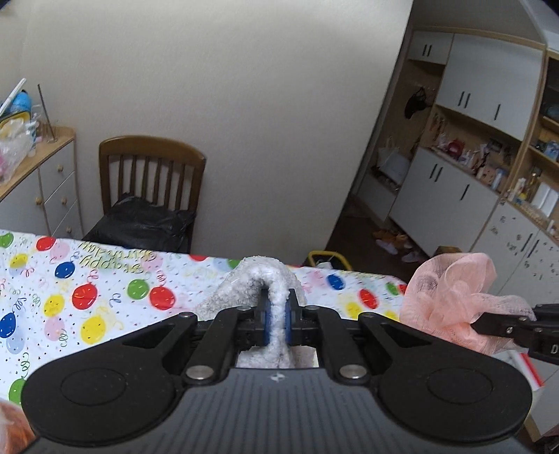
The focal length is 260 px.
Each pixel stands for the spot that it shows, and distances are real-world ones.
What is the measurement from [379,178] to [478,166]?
115.6 centimetres

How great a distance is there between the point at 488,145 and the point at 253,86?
2155 millimetres

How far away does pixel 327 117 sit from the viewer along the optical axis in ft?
3.372

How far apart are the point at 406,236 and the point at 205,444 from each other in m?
2.665

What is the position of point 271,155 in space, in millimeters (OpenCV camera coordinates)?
(-24, -326, 1070)

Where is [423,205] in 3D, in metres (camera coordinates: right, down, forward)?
(1.323, -0.254, 2.093)

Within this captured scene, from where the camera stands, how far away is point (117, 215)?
858 mm

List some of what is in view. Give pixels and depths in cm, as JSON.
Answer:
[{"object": "wooden chair", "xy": [150, 181], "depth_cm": 96.5}, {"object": "balloon-print tablecloth", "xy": [87, 286], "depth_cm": 31.9}, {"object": "black bag", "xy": [140, 223], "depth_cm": 84.9}, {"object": "fluffy white cloth", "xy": [260, 276], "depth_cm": 14.8}]

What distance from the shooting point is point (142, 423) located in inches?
1.45

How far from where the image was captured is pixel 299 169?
1142mm

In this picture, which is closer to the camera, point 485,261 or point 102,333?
point 485,261

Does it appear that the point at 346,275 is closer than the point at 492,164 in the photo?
Yes

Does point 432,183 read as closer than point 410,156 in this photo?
Yes

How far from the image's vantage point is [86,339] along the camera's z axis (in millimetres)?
254

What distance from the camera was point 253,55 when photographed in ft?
2.638

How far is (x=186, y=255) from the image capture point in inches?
17.64

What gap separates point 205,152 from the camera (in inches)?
38.82

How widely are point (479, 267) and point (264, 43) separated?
0.983 m
